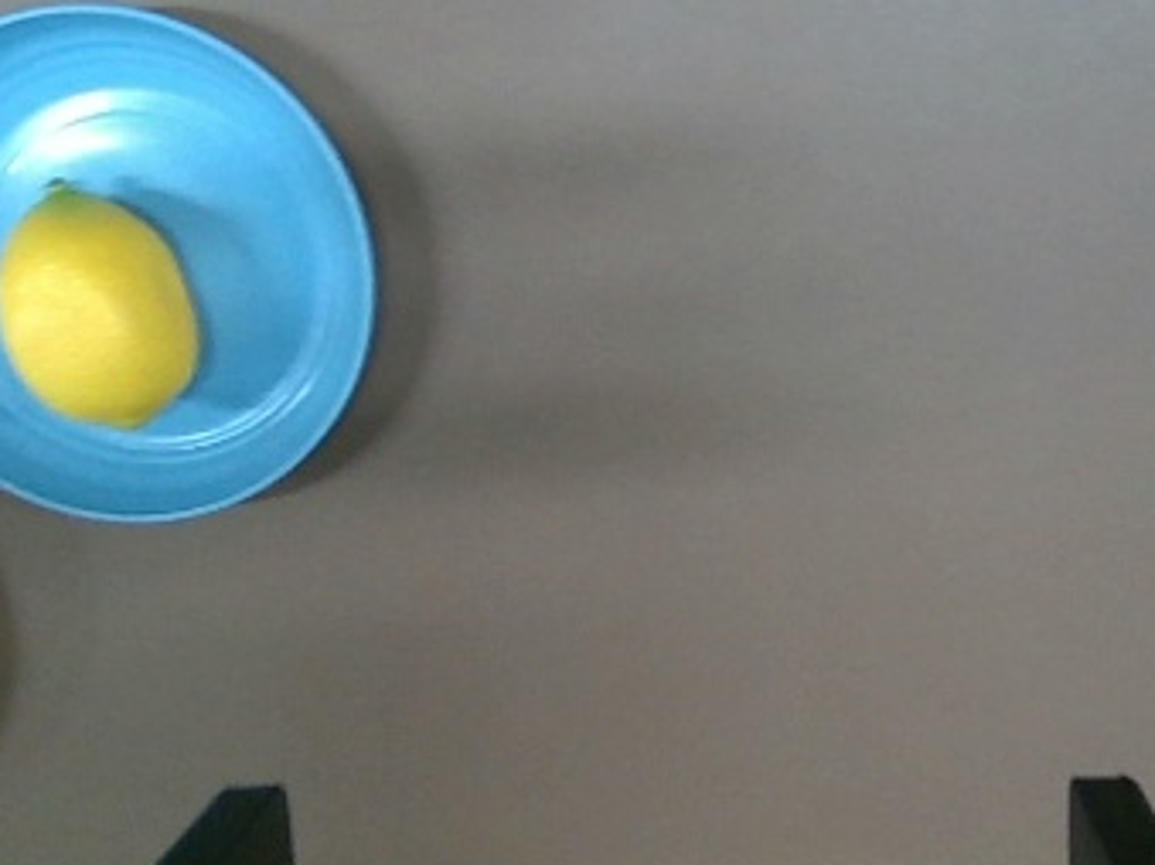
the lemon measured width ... 8.1 centimeters
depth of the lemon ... 45.8 centimeters
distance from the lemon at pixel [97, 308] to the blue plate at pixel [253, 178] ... 7.7 centimeters
